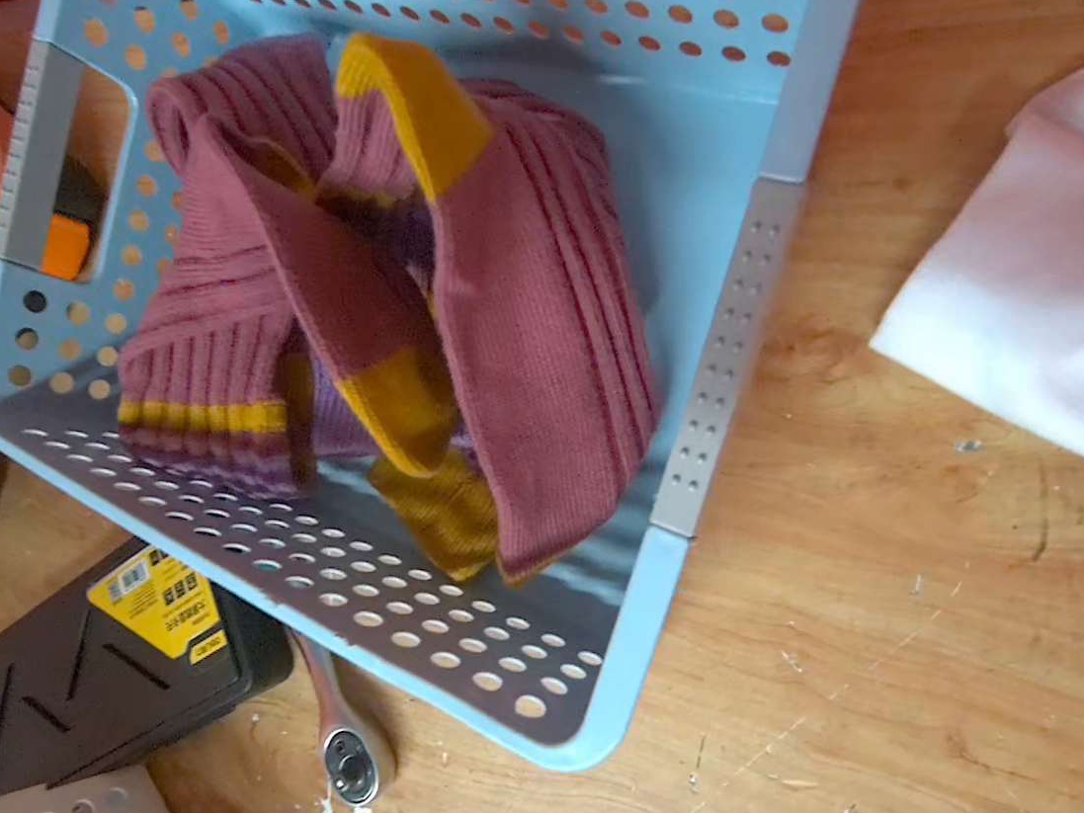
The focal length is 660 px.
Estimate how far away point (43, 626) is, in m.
0.346
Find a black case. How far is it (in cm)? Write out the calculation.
Location: (81, 696)
Endpoints: (47, 599), (143, 757)
Span in pixels = √((143 − 47)² + (757 − 599)²) = 185 px
Actual span ≈ 9.6 cm
Depth = focal length × actual span / span in pixels = 660 × 9.6 / 185 = 34.2 cm
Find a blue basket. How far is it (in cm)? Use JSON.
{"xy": [681, 30], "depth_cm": 21.3}
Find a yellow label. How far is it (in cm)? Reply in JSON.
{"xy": [153, 594], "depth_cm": 31.2}
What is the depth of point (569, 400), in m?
0.210
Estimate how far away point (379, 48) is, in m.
0.155
